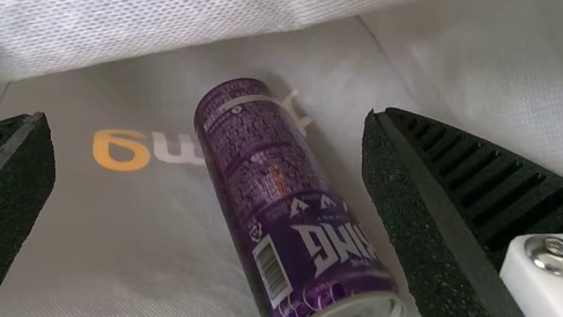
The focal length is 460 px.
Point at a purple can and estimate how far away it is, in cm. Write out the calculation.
Position in the image: (281, 212)
Edge pixels: (234, 243), (345, 202)
Size in pixels = sqrt((345 - 234)**2 + (243 - 202)**2) = 118 px
Real size ~ 5.5 cm
Distance from the camera = focal length * real size / size in pixels = 460 * 5.5 / 118 = 21.4 cm
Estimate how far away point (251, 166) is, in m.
0.227
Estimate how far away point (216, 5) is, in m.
0.110
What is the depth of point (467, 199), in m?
0.080
